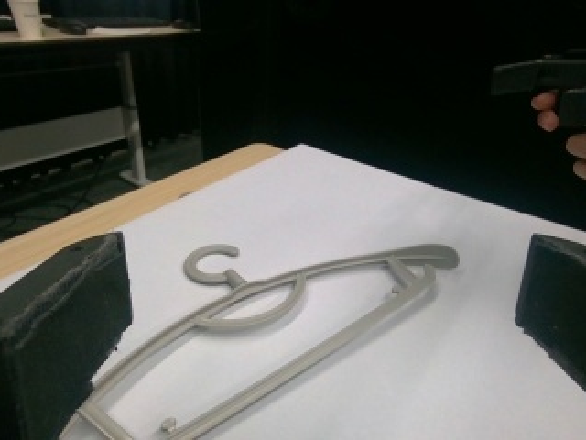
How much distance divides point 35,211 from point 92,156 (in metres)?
0.529

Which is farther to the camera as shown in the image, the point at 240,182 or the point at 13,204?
the point at 13,204

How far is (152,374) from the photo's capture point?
302mm

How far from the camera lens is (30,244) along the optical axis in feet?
1.479

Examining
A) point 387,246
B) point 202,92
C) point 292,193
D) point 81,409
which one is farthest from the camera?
point 202,92

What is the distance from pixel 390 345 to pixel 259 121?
1.305 metres

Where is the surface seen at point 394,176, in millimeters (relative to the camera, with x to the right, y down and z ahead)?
(164, -70, 644)

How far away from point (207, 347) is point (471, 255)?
32.0 centimetres

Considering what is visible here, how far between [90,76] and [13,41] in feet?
3.081

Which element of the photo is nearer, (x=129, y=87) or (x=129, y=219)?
(x=129, y=219)

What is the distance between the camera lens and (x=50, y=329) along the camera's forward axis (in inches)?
2.39

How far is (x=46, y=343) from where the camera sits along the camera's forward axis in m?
0.060

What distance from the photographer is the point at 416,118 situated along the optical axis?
1.086 meters

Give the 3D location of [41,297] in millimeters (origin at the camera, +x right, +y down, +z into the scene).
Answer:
(-38, 12, 60)

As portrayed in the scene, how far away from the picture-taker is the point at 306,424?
0.280 metres

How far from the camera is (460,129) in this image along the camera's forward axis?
39.82 inches

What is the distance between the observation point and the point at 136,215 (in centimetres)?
52.7
